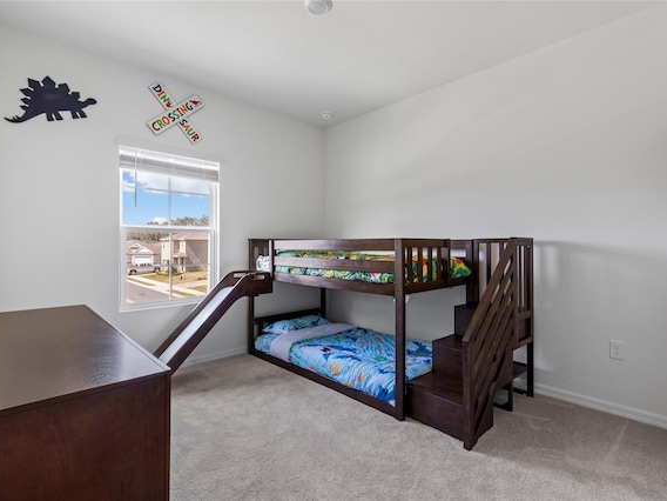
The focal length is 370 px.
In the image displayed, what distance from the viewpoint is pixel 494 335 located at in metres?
2.22

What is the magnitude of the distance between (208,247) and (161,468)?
2.79 metres

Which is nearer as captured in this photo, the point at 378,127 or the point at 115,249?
the point at 115,249

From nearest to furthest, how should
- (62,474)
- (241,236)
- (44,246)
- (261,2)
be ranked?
(62,474)
(261,2)
(44,246)
(241,236)

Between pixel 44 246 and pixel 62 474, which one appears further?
pixel 44 246

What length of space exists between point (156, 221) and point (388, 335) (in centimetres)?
235

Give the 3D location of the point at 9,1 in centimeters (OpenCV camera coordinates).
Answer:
(-192, -148, 228)

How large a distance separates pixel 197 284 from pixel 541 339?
2.97 metres

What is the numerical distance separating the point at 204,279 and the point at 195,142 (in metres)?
1.26

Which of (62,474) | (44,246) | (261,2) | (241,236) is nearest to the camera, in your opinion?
(62,474)

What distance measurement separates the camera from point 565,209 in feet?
8.47

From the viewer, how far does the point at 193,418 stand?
2367mm

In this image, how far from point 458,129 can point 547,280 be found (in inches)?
56.8

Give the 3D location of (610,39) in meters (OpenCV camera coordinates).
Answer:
(1.81, -1.38, 2.36)

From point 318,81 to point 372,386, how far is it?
8.30 feet

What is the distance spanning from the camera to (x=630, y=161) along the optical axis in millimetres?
2303

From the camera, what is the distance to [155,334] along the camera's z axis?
323cm

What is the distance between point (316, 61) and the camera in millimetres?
2897

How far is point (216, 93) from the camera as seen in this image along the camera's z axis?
3535 millimetres

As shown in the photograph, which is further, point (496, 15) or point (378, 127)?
point (378, 127)

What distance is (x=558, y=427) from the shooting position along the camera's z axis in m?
2.18

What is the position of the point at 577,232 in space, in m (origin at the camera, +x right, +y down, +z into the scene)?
(1.70, -0.13, 2.53)

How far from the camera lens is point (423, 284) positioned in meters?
2.45
